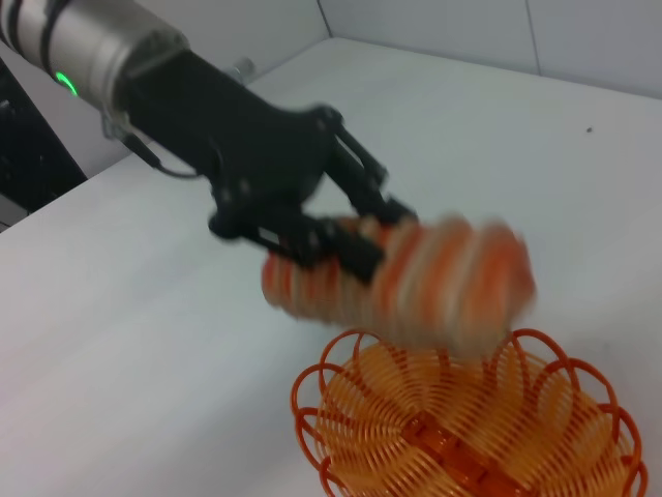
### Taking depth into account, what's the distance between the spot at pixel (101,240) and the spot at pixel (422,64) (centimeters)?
40.0 centimeters.

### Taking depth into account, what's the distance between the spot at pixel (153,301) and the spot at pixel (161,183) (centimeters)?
23.2 centimeters.

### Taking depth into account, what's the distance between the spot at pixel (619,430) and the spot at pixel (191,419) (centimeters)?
25.5 centimeters.

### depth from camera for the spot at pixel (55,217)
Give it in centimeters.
76.8 centimeters.

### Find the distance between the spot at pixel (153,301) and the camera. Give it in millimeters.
537 millimeters.

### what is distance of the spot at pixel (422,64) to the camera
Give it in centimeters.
70.7 centimeters.

